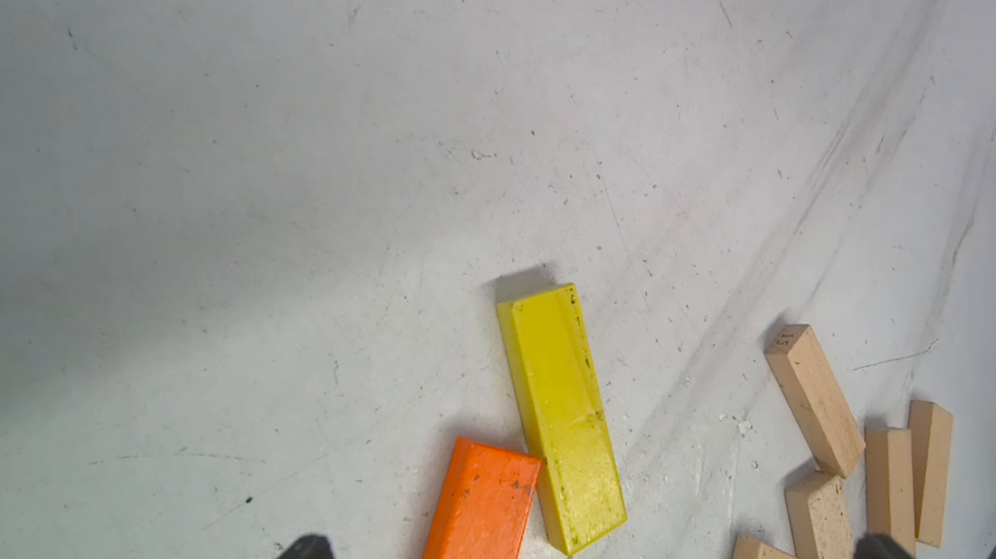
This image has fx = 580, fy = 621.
will need to grip the yellow block, how wide is it
a. 0.004 m
b. 0.015 m
c. 0.031 m
d. 0.007 m
c
What depth does the camera see the yellow block at?
a. 0.098 m
b. 0.471 m
c. 1.033 m
d. 0.215 m
d
